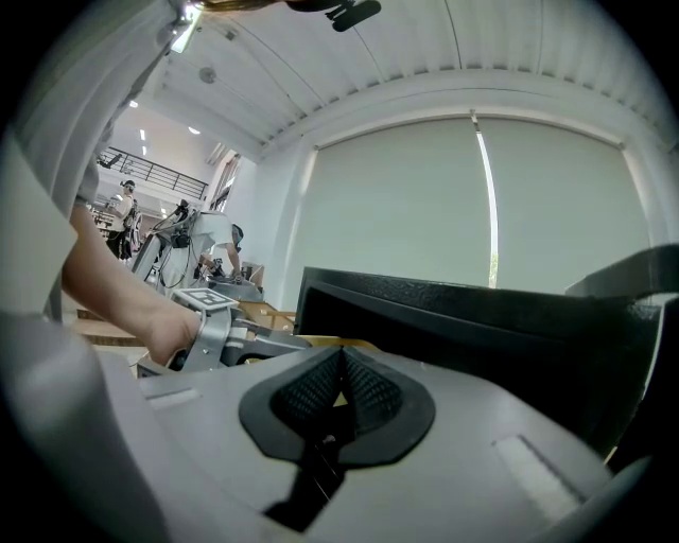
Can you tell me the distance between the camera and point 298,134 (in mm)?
1638

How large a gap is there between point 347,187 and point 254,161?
1944 mm

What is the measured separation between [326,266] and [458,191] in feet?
3.90

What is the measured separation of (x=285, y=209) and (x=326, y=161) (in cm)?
71.8

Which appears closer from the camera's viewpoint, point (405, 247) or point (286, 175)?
point (405, 247)

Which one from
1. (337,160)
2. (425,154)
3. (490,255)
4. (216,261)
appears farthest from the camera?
(337,160)

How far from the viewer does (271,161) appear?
194.1 cm

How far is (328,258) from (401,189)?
83.2 centimetres

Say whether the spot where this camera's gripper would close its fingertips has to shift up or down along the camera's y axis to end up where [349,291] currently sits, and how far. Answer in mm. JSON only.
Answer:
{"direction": "up", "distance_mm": 28}

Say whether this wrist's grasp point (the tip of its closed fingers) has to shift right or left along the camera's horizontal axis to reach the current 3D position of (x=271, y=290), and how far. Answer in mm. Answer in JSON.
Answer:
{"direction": "left", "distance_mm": 706}

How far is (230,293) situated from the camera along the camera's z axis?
1187 millimetres

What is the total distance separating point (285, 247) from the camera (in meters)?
1.63

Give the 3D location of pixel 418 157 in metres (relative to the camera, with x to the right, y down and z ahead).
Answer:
(0.620, -0.892, 1.063)

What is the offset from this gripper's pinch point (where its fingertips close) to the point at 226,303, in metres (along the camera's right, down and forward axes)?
(-0.145, -0.006, 0.077)

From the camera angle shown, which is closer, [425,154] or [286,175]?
[425,154]

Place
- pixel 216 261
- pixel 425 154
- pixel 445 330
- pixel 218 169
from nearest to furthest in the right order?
pixel 445 330, pixel 425 154, pixel 216 261, pixel 218 169

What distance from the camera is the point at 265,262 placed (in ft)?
5.15

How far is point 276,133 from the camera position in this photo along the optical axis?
182.3 centimetres

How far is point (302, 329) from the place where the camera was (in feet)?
0.88

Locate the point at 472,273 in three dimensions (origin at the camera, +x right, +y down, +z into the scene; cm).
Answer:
(79.8, 2.9, 81.4)

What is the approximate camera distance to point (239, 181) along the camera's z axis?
2.56 metres

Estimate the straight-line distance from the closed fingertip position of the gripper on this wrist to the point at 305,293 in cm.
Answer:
17.9

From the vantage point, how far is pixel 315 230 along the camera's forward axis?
1.54 m

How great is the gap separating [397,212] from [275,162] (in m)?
1.82

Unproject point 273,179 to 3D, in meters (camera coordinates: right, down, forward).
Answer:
(-0.861, -1.123, 1.788)

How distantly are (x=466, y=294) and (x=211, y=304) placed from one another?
249mm
